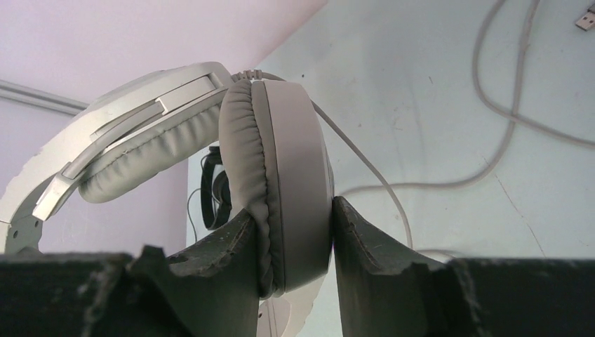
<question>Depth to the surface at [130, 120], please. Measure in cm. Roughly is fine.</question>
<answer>16 centimeters</answer>
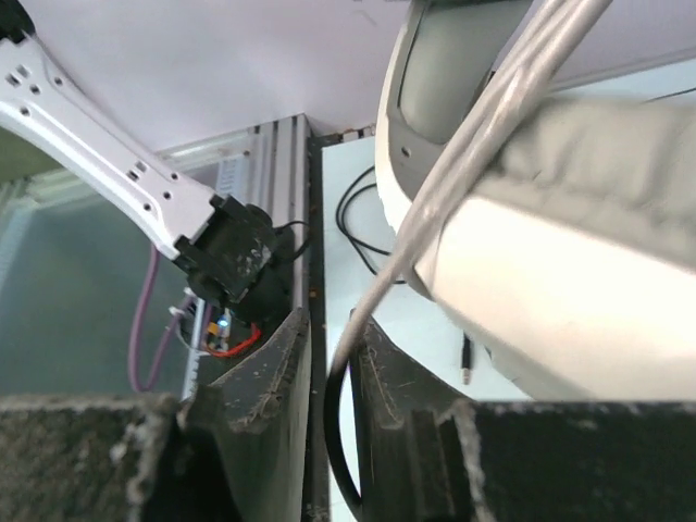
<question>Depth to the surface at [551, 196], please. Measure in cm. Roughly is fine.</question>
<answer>8 centimeters</answer>
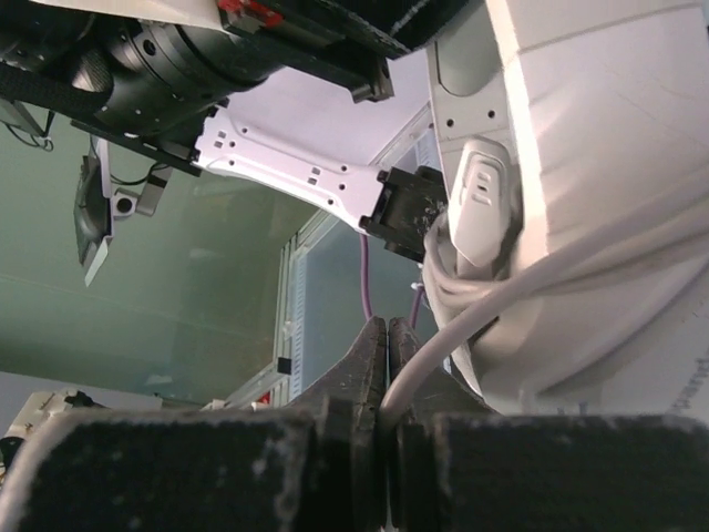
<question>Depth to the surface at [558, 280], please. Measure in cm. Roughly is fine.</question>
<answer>10 centimeters</answer>
